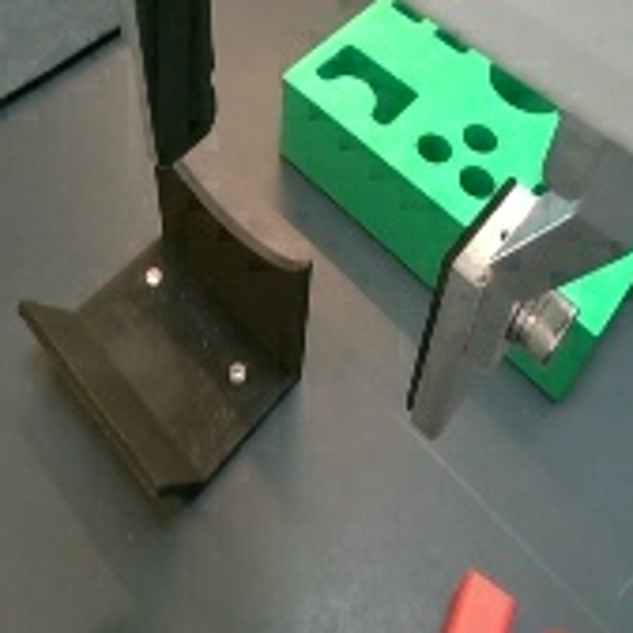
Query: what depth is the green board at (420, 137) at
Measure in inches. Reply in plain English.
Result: From where the picture was taken, the green board at (420, 137) is about 15.0 inches away.
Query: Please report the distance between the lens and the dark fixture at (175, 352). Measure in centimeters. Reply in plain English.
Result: The range from the camera to the dark fixture at (175, 352) is 33.8 centimeters.
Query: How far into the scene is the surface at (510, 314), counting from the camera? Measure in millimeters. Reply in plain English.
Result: The range from the camera to the surface at (510, 314) is 121 millimeters.
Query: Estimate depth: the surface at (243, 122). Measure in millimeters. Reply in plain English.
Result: Along the camera's viewing axis, the surface at (243, 122) is 452 millimeters out.
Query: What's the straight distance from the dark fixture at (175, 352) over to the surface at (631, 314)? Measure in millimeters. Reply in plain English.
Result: The distance of the dark fixture at (175, 352) from the surface at (631, 314) is about 290 millimeters.
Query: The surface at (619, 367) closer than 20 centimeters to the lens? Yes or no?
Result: no
